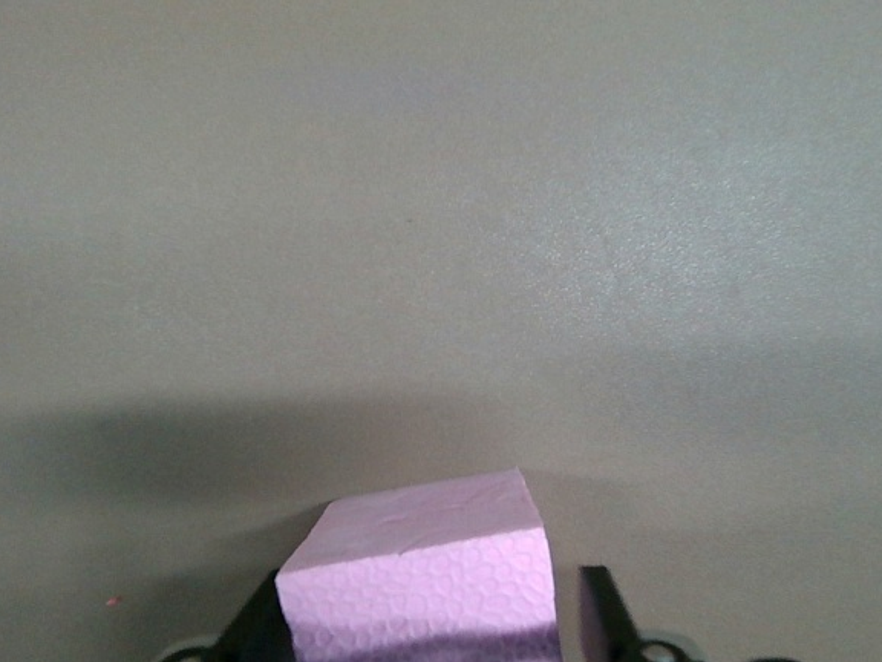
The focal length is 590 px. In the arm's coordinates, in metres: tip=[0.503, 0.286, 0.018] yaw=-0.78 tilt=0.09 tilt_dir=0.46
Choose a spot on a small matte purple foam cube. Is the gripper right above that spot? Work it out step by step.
Small matte purple foam cube: at (417, 593)
Spot straight below the gripper: (440, 585)
Error right in the picture ≈ -0.003 m
Error up in the picture ≈ 0.013 m
Picture right, in the arm's axes = (cos(yaw), sin(yaw)) = (cos(-0.78), sin(-0.78)) = (0.711, -0.703)
Picture up, in the arm's axes = (-sin(yaw), cos(yaw)) = (0.703, 0.711)
Move = error right × picture right + error up × picture up = -0.003 × (0.711, -0.703) + 0.013 × (0.703, 0.711) = (0.007, 0.011) m
Goal = tip + move = (0.503, 0.286) + (0.007, 0.011) = (0.510, 0.297) m
Distance to move = √(0.007² + 0.011²) = 0.013 m
Lined up (within 0.02 m)? 0.013 < 0.02, so yes
